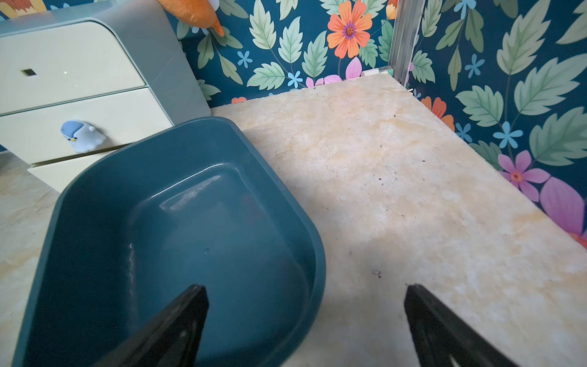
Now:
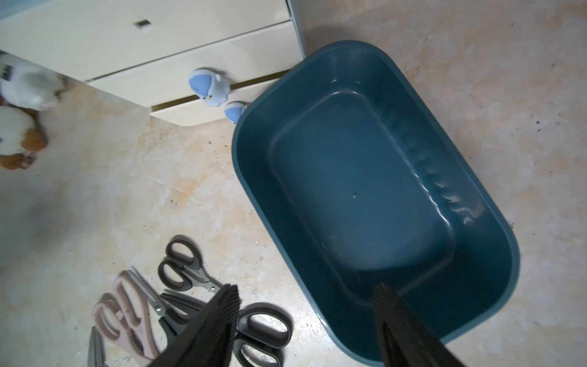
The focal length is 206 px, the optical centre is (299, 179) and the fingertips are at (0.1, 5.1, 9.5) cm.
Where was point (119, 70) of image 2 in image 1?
[3, 114]
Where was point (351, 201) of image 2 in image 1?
[202, 259]
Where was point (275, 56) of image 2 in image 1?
[147, 122]
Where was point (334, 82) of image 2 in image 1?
[212, 156]
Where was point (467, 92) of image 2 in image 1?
[322, 163]
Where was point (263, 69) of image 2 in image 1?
[140, 134]
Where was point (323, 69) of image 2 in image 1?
[193, 140]
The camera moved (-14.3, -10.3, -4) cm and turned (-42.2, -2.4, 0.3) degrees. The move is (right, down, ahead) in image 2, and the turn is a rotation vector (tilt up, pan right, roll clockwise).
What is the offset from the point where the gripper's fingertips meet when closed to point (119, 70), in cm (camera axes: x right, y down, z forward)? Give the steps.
Match in image 1: (3, 114)
Lens distortion: small
With the camera's turn undone = (3, 114) rotated by (42.2, 2.4, -0.3) degrees = (-195, -144)
Parallax in x = -195 - 119 = -314 px
Pixels from centre = -195 - 299 = -494 px
Depth = (focal length × move right - pixels from centre × move ahead) / parallax = (206 × (-14.3) - (-494) × (-4)) / (-314) = (-2945.8 - 1976) / (-314) = -4921.8 / (-314) = 15.7 cm
Right of the camera ≈ -13.8 cm
Down from the camera ≈ -7.8 cm
Offset = (right, down, depth) - fingertips = (-13.8, -7.8, 15.7) - (0.1, 5.1, 9.5) = (-13.9, -12.9, 6.2) cm
Would closing now pinch that exact spot? no
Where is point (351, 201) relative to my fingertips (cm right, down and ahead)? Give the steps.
Match in image 1: (202, 259)
Lens distortion: small
With the camera's turn undone = (202, 259) rotated by (42.2, 2.4, -0.3) degrees = (213, 100)
Parallax in x = 213 - 351 = -138 px
Pixels from centre = 213 - 299 = -86 px
Depth = (focal length × move right - pixels from centre × move ahead) / parallax = (206 × (-14.3) - (-86) × (-4)) / (-138) = (-2945.8 - 344) / (-138) = -3289.8 / (-138) = 23.8 cm
Right of the camera = (x - centre x) × depth / focal length = (351 - 299) × 23.8 / 206 = 6.0 cm
Down from the camera = (y - centre y) × depth / focal length = (201 - 179) × 23.8 / 206 = 2.5 cm
Offset = (right, down, depth) - fingertips = (6.0, 2.5, 23.8) - (0.1, 5.1, 9.5) = (5.9, -2.6, 14.3) cm
Would closing now pinch that exact spot? no
